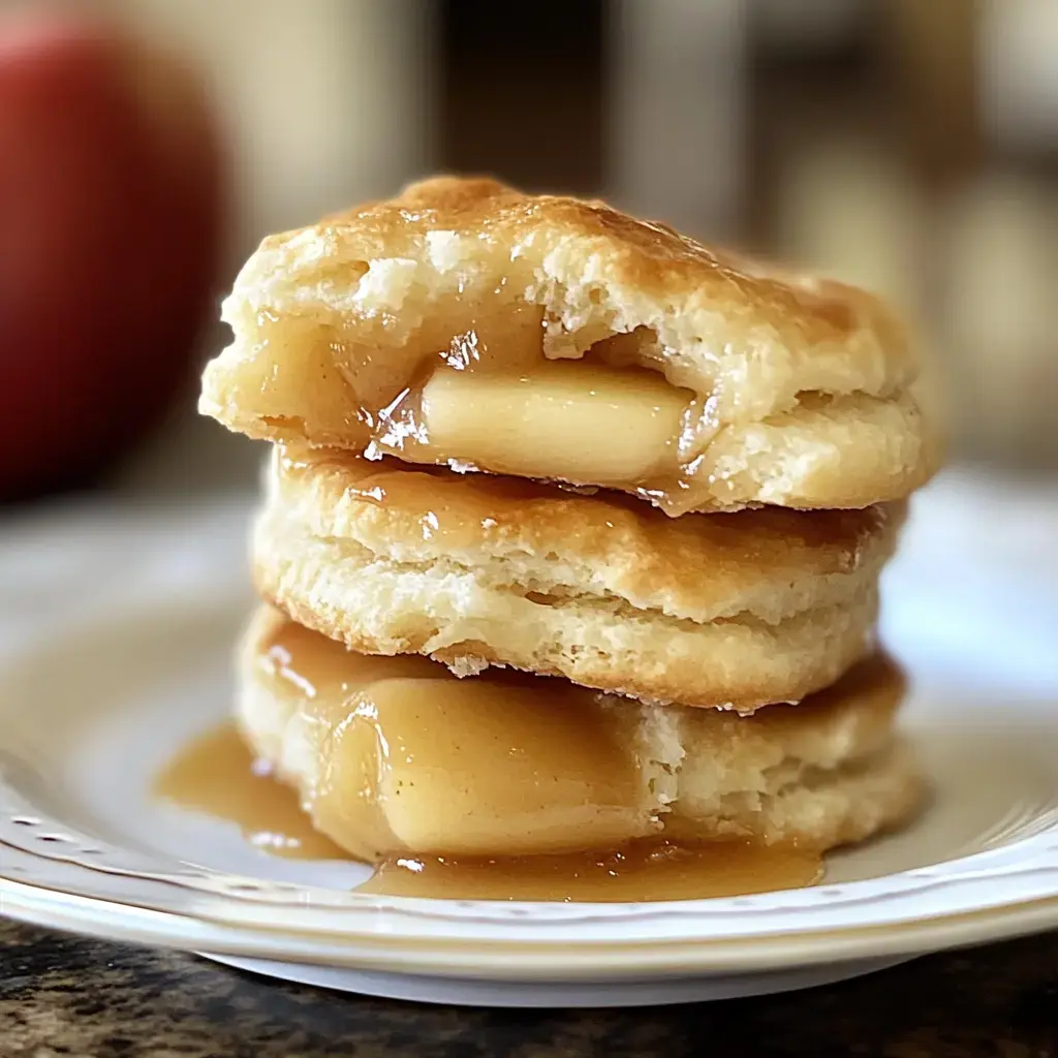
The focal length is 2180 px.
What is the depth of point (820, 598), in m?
0.229
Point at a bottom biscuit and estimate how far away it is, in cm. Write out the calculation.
Position in the image: (561, 755)
Edge pixels: (244, 729), (921, 787)
Size in the image = √((921 - 244)² + (787 - 729)²) = 679 px
Real size ≈ 7.1 cm
Depth = focal length × real size / size in the image = 2180 × 7.1 / 679 = 22.8 cm
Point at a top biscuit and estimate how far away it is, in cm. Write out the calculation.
Position in the image: (570, 352)
Edge pixels: (226, 305), (920, 410)
Size in the image = √((920 - 226)² + (410 - 305)²) = 702 px
Real size ≈ 7.1 cm
Depth = focal length × real size / size in the image = 2180 × 7.1 / 702 = 22.0 cm
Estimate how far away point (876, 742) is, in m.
0.238
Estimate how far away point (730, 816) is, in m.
0.228
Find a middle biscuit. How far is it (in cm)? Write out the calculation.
Position in the image: (570, 581)
Edge pixels: (258, 543), (872, 618)
Size in the image = √((872 - 258)² + (618 - 543)²) = 619 px
Real size ≈ 6.2 cm
Depth = focal length × real size / size in the image = 2180 × 6.2 / 619 = 21.8 cm
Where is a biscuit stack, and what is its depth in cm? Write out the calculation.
Position in the image: (566, 532)
Edge pixels: (227, 300), (915, 776)
Size in the image = √((915 - 227)² + (776 - 300)²) = 837 px
Real size ≈ 8.5 cm
Depth = focal length × real size / size in the image = 2180 × 8.5 / 837 = 22.1 cm
